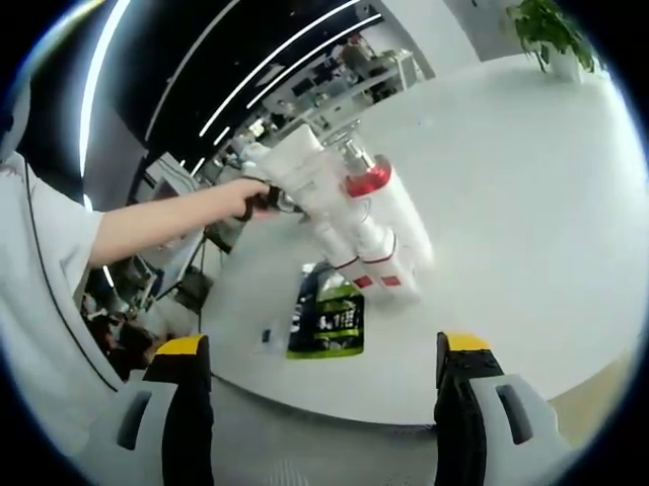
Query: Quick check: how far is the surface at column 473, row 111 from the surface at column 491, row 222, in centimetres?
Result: Approximately 36.4 centimetres.
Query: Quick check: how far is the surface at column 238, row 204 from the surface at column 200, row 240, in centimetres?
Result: Approximately 38.5 centimetres.
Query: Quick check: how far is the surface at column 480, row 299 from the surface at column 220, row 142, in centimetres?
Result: Approximately 503.9 centimetres.
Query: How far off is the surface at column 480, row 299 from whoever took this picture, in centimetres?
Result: Estimated at 15.4 centimetres.
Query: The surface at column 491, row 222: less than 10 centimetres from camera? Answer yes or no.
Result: no
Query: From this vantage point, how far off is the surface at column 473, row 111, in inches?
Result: Around 13.4 inches.
